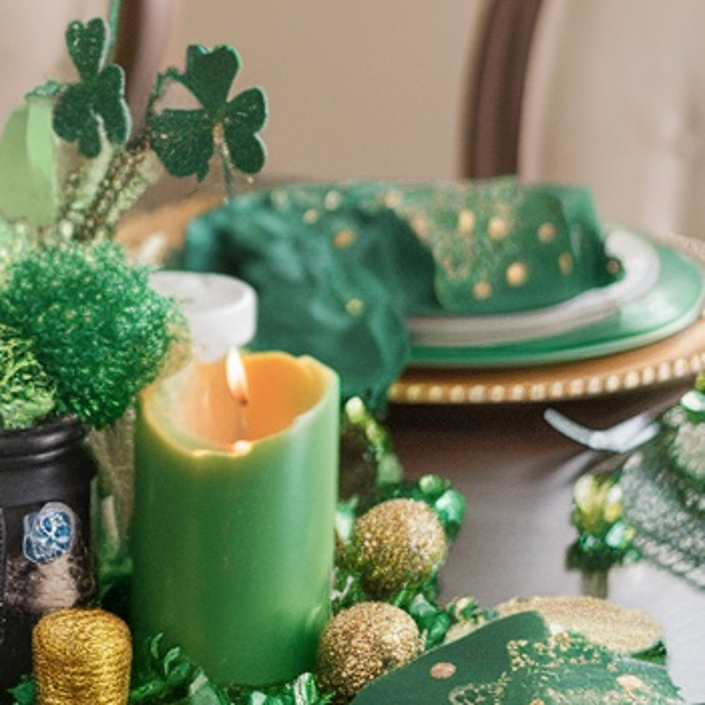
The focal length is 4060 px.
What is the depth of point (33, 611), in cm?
138.7
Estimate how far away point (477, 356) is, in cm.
175.6
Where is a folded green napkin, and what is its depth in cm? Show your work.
Location: (394, 262)
Edge pixels: (189, 268), (605, 248)
Size in the image = √((605 - 189)² + (268 - 248)²) = 416 px
Actual size ≈ 18.2 cm
Depth = focal length × actual size / size in the image = 4060 × 18.2 / 416 = 177.6 cm
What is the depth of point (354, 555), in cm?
145.8
